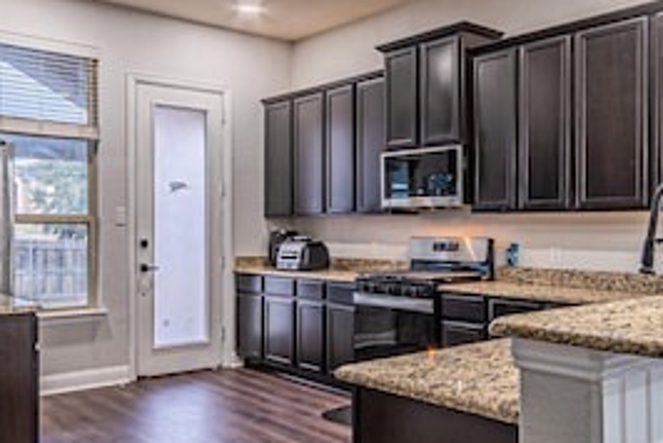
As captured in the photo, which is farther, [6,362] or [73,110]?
[73,110]

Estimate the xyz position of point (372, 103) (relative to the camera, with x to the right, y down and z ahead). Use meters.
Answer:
(0.30, -0.87, 5.36)

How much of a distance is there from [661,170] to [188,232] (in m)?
3.71

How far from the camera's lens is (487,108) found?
14.7 ft

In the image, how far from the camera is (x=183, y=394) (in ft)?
16.8

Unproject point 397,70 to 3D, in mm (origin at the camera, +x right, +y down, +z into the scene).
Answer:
(461, -1050, 5069)

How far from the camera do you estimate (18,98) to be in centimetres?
504

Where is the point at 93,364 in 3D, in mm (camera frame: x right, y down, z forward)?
(-1761, 1064, 5338)

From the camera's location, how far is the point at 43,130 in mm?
5137

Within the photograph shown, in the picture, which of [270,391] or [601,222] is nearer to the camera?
[601,222]

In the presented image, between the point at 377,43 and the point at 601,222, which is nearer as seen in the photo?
the point at 601,222

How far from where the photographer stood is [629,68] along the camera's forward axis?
147 inches

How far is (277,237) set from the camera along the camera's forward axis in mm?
6245

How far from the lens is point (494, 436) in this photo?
1487 millimetres

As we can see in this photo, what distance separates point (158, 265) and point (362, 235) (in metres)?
1.67

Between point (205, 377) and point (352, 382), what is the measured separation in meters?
4.17

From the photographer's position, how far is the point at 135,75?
5.60m

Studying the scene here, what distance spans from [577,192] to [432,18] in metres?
2.04

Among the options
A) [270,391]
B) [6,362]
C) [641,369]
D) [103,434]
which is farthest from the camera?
[270,391]

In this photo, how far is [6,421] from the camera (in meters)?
3.32

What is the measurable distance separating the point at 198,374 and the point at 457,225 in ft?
7.88

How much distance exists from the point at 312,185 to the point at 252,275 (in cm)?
91

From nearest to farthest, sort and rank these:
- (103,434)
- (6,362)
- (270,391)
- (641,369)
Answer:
(641,369) < (6,362) < (103,434) < (270,391)
